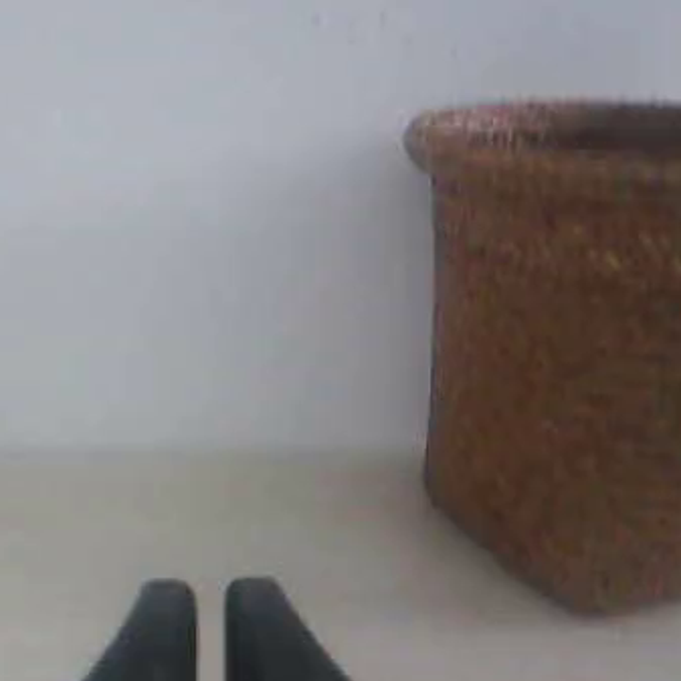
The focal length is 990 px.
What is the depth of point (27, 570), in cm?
55.7
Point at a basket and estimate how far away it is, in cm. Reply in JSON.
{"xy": [647, 273], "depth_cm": 44.0}
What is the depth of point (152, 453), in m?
0.704
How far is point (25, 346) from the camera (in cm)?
66.5
